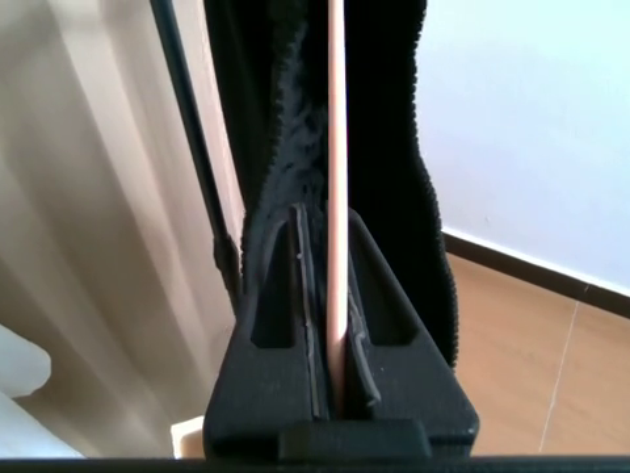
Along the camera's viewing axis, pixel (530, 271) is 170 centimeters out.
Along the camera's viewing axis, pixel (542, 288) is 173 centimeters out.
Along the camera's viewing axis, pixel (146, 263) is 79 centimeters out.
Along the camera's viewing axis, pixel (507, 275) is 179 centimeters out.
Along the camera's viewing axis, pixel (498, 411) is 136 centimeters out.
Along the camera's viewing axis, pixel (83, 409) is 75 centimeters out.
